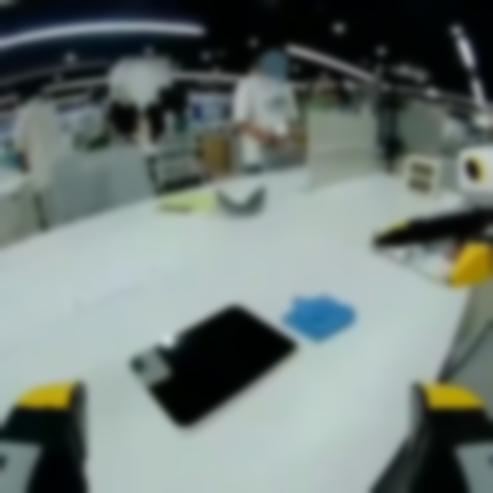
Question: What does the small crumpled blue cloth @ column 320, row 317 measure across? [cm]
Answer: 10.1

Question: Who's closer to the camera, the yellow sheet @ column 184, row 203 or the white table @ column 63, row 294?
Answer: white table

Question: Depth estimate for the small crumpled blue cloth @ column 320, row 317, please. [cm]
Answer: 48.8

